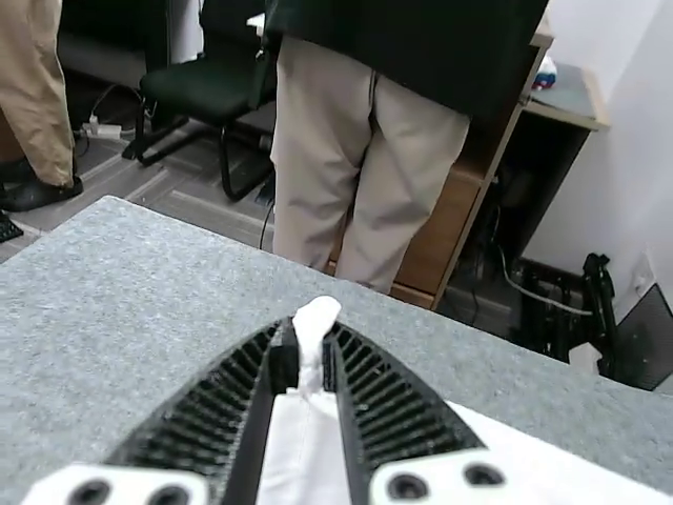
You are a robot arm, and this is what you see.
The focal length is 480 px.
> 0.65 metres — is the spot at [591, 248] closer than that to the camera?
no
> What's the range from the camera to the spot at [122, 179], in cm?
203.6 centimetres or so.
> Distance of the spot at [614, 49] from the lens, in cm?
Somewhere near 139.3 centimetres.
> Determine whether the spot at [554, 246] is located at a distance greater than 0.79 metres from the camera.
yes
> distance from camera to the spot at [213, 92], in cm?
About 176.3 centimetres from the camera.
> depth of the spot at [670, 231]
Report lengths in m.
It's about 1.282 metres away.
